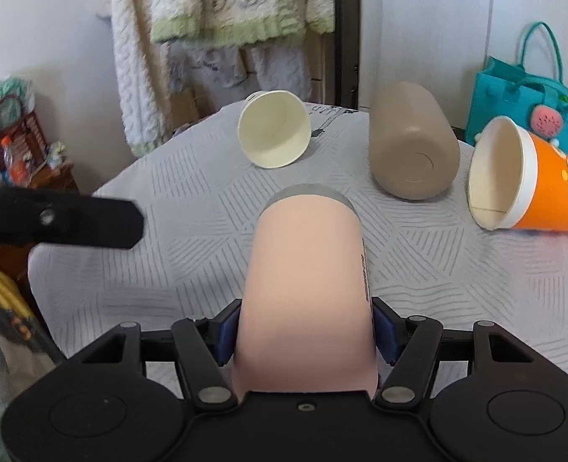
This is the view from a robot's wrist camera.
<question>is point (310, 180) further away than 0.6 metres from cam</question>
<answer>Nope.</answer>
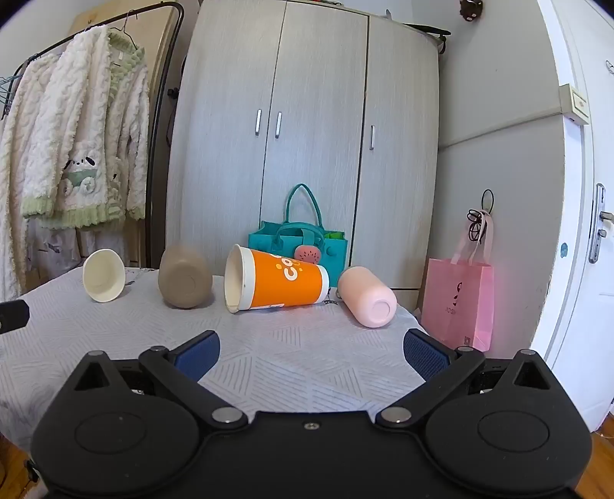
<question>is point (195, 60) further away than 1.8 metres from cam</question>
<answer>Nope.</answer>
